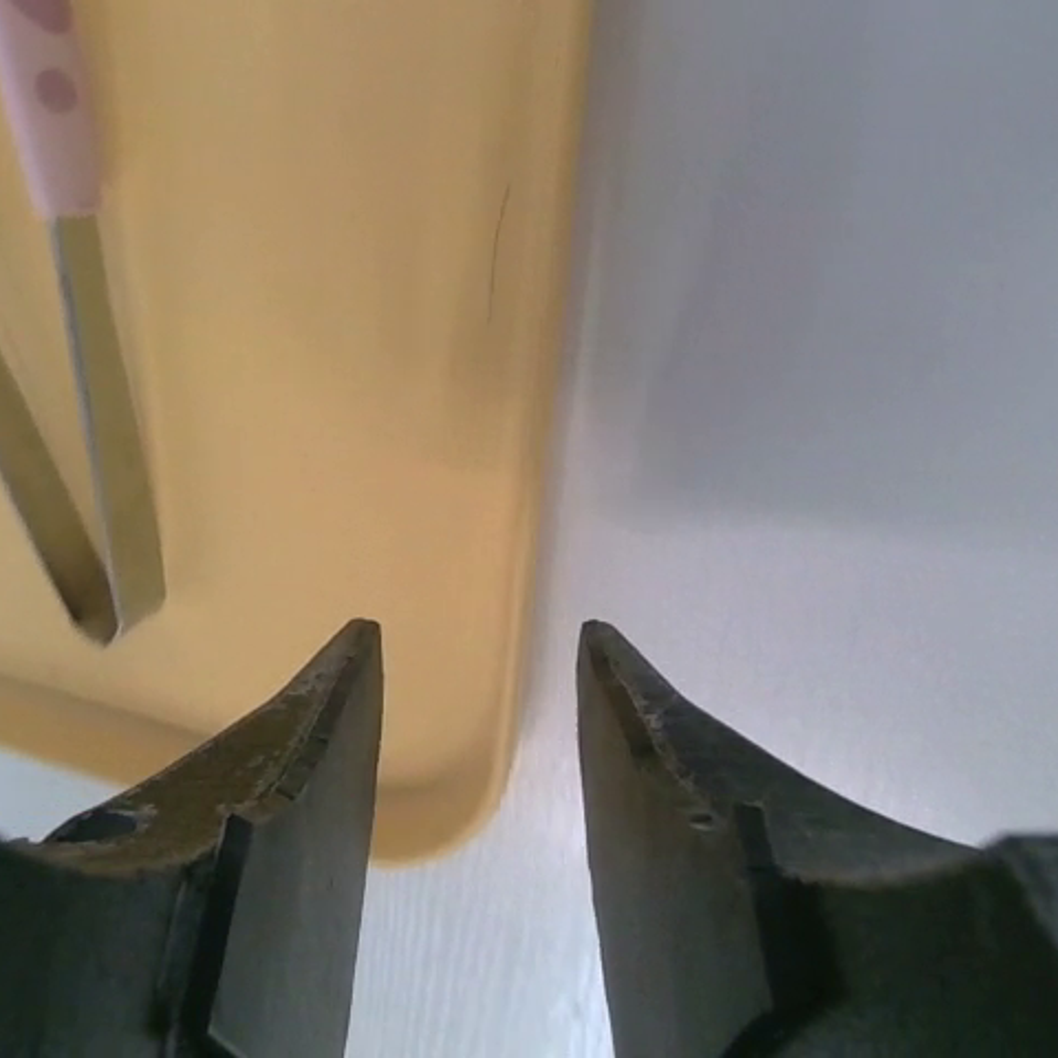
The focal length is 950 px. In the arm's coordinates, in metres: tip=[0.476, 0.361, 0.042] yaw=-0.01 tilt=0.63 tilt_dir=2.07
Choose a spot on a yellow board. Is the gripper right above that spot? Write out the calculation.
Yellow board: at (278, 333)
Spot straight below the gripper: (526, 580)
Offset right in the image ~ -0.047 m
Offset up in the image ~ 0.042 m
Image right, in the arm's axes = (cos(yaw), sin(yaw)) = (cos(-0.01), sin(-0.01)) = (1.000, -0.010)
Image up, in the arm's axes = (-sin(yaw), cos(yaw)) = (0.010, 1.000)
Move = offset right * image right + offset up * image up = -0.047 * (1.000, -0.010) + 0.042 * (0.010, 1.000) = (-0.047, 0.042) m
Goal = tip + move = (0.476, 0.361) + (-0.047, 0.042) = (0.429, 0.403) m
Length of the move = sqrt((-0.047)**2 + 0.042**2) = 0.063 m
Lined up (within 0.02 m)? 0.063 >= 0.02, so no
